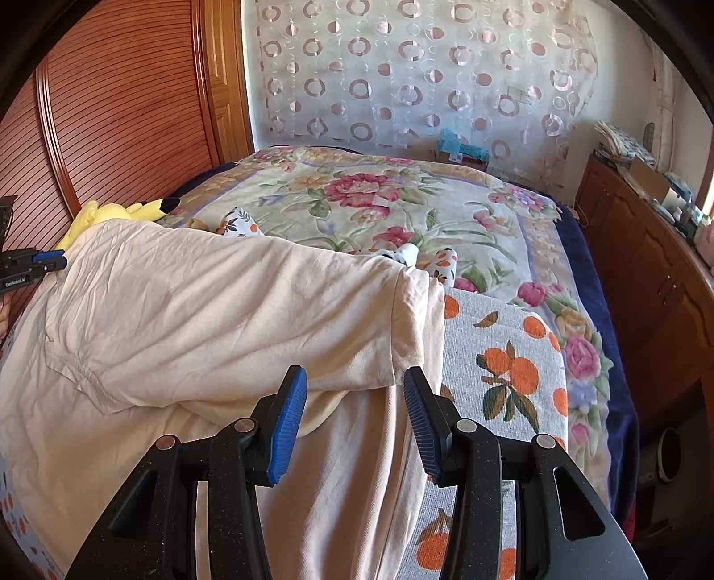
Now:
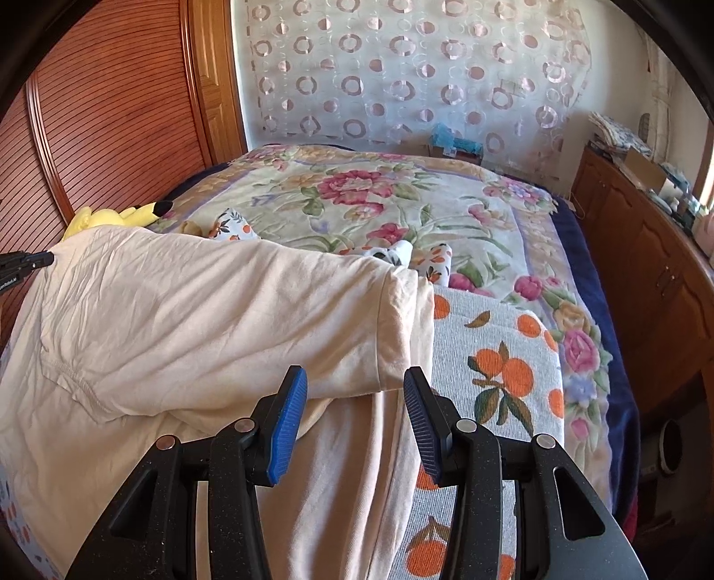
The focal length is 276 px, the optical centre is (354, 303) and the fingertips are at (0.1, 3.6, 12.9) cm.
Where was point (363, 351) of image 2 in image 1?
[377, 345]
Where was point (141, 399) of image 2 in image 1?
[151, 390]
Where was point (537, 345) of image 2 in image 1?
[543, 346]
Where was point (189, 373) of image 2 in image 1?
[202, 365]
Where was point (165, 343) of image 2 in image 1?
[177, 335]
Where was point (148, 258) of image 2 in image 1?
[159, 251]
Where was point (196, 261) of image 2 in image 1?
[208, 256]
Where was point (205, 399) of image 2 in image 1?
[219, 391]
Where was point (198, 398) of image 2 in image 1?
[212, 390]
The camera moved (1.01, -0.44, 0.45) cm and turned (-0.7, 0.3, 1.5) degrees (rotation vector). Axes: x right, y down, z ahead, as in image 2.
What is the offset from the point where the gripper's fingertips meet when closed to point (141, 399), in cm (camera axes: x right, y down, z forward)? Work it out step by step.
Match in image 1: (151, 390)
Lens distortion: too large to triangulate
Depth by eye ~ 13.9 cm
Right of the camera ~ -14.7 cm
Down from the camera ~ 6.6 cm
Offset = (right, down, depth) - fingertips = (-14.7, 6.6, 13.9) - (0.1, 3.6, 12.9) = (-14.8, 3.0, 1.0) cm
If I closed now, would that point be between the fingertips? no
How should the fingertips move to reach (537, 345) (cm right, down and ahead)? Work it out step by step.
Match in image 1: (543, 346)
Lens distortion: too large to triangulate
Depth by eye ~ 17.5 cm
Right of the camera ~ 14.0 cm
Down from the camera ~ 3.2 cm
Offset = (right, down, depth) - fingertips = (14.0, 3.2, 17.5) - (0.1, 3.6, 12.9) = (13.9, -0.4, 4.6) cm
If I closed now, would that point be between the fingertips? no
